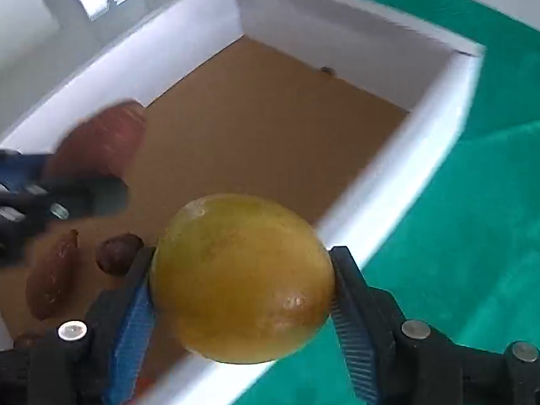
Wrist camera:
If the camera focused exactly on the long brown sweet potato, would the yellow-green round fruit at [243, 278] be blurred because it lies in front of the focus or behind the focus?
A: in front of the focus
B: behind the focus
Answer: A: in front of the focus
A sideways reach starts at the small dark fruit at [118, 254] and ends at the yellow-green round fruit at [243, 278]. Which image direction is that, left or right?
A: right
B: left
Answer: A: right
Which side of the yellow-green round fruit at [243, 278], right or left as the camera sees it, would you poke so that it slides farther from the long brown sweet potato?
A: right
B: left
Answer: B: left
